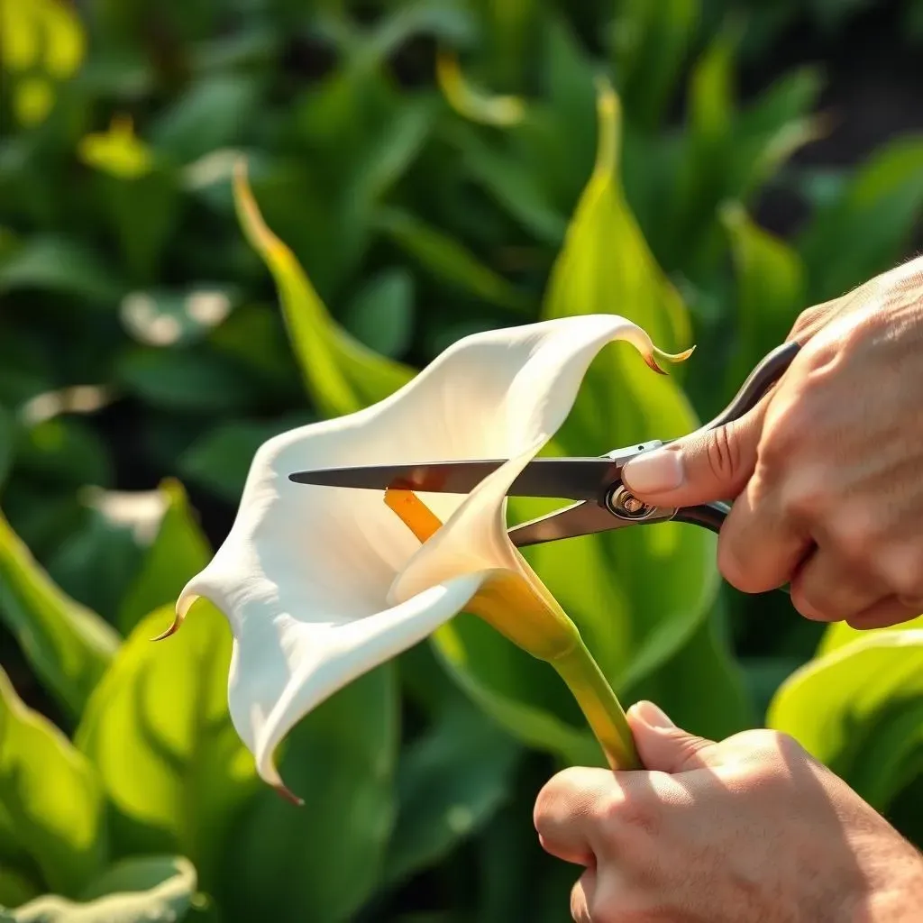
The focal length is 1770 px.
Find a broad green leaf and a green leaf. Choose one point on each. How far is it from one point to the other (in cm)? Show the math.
Broad green leaf: at (169, 739), depth ≈ 76.8 cm
Green leaf: at (606, 415), depth ≈ 81.1 cm
Difference across the image ≈ 23.9 cm
Depth difference = 81.1 − 76.8 = 4.3 cm
Total distance = √(difference across the image² + depth difference²) = √(23.9² + 4.3²) = 24.3 cm
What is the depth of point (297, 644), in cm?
49.8
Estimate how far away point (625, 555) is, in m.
0.82
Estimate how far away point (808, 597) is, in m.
0.58
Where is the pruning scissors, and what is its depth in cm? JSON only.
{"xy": [566, 475], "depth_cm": 59.6}
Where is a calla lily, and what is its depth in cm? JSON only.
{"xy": [376, 566], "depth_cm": 58.7}
